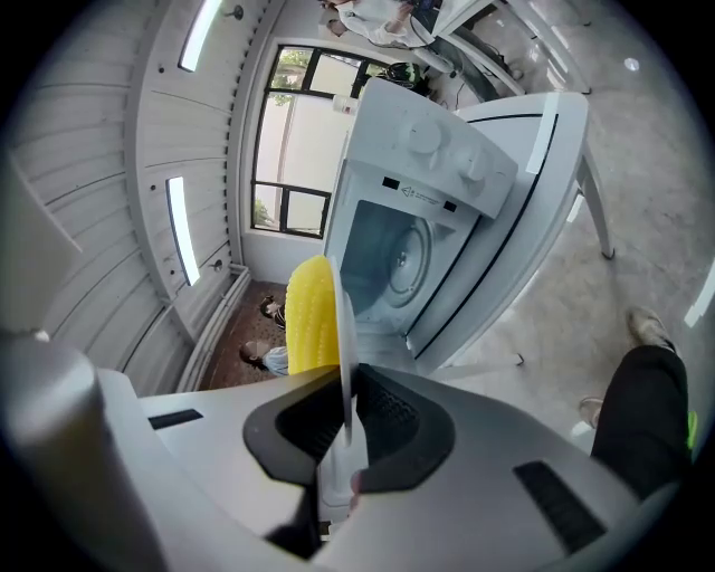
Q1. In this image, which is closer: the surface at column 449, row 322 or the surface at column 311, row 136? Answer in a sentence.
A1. Of the surface at column 449, row 322 and the surface at column 311, row 136, the lower depth value goes to the surface at column 449, row 322.

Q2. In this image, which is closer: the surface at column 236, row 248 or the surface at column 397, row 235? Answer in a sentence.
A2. Of the surface at column 236, row 248 and the surface at column 397, row 235, the lower depth value goes to the surface at column 397, row 235.

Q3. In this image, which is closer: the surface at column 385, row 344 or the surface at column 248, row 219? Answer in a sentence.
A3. Of the surface at column 385, row 344 and the surface at column 248, row 219, the lower depth value goes to the surface at column 385, row 344.

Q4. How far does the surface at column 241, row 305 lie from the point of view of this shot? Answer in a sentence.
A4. The distance between the camera and the surface at column 241, row 305 comes out to 9.5 feet.

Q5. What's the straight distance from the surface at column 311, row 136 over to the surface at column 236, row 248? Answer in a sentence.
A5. Measured in 3D, the distance from the surface at column 311, row 136 to the surface at column 236, row 248 is 8.3 feet.

